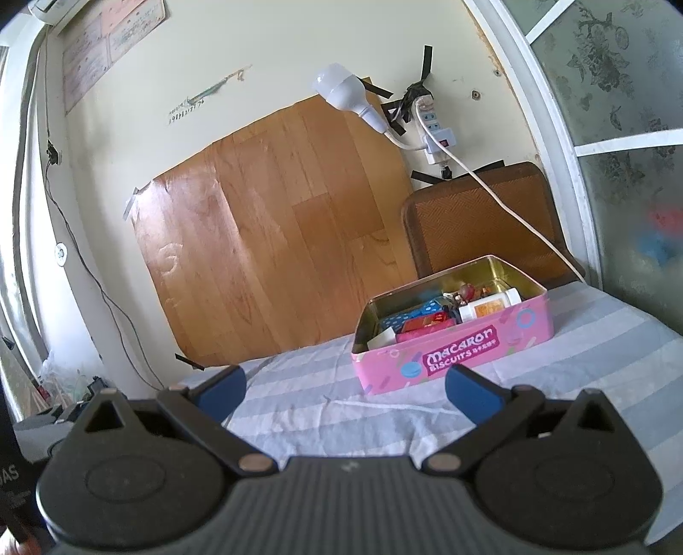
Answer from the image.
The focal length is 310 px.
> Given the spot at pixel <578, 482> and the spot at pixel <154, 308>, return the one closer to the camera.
The spot at pixel <578, 482>
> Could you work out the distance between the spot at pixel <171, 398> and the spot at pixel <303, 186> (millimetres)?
641mm
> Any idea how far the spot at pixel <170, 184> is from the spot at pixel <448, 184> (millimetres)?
678mm
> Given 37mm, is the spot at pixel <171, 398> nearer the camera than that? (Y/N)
N
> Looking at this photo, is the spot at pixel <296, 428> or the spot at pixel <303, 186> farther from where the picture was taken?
The spot at pixel <303, 186>
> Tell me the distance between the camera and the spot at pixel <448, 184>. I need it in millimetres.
626mm
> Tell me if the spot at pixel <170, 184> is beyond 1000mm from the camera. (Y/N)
N
